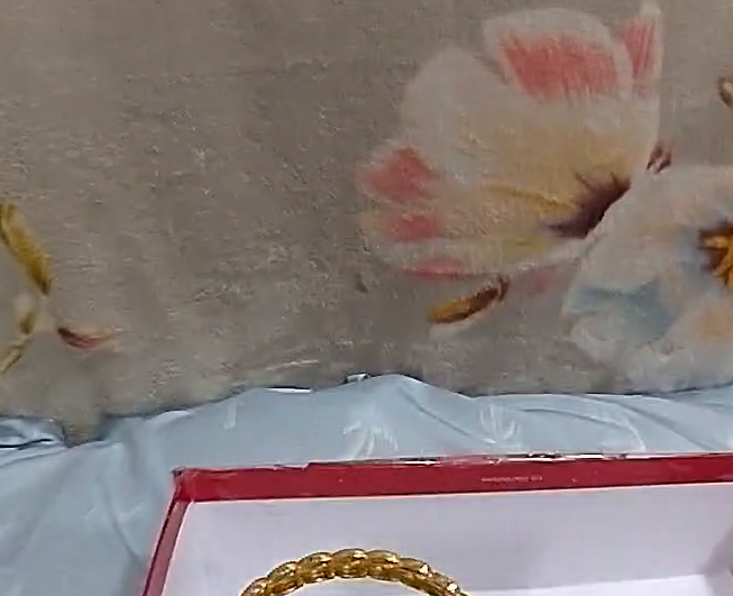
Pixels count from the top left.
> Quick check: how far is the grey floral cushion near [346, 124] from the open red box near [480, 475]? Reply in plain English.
Just about 20.4 cm.
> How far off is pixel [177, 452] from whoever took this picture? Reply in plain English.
The depth is 42.4 cm.
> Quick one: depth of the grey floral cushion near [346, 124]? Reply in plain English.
Roughly 38.2 cm.
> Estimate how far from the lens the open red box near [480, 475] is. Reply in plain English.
32.3 cm or so.
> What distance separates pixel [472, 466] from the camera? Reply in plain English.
32.1 cm.
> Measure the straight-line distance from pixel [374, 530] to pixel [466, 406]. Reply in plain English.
Roughly 13.4 cm.
